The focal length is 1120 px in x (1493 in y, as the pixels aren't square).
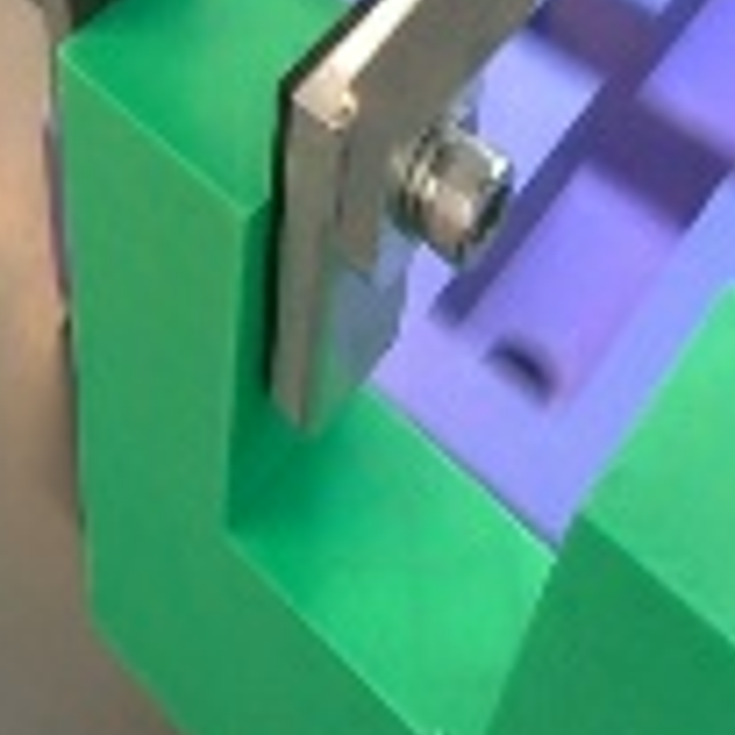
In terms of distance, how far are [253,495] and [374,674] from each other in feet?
0.087

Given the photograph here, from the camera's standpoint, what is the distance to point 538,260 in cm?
28.9

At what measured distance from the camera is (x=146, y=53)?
0.450ft

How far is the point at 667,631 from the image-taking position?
112 millimetres

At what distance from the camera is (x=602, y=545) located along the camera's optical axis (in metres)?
0.113

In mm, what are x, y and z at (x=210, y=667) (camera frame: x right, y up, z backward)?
(-26, -37, -182)

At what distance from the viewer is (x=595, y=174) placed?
0.309 metres

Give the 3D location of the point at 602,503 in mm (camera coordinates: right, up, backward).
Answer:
(22, -10, -114)

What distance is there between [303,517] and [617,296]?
14.3 cm

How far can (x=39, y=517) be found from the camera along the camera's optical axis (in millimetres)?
270

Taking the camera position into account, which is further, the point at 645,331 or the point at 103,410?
the point at 645,331

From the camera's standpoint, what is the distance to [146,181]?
0.442ft

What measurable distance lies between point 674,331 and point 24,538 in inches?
6.05

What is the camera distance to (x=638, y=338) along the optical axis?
252 millimetres

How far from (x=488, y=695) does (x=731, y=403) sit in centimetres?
4.8

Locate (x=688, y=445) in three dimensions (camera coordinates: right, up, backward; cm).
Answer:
(3.2, -0.6, -11.9)

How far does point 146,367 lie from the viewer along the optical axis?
153 millimetres

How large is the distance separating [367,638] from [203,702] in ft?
0.153

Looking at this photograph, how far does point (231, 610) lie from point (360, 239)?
2.42 inches
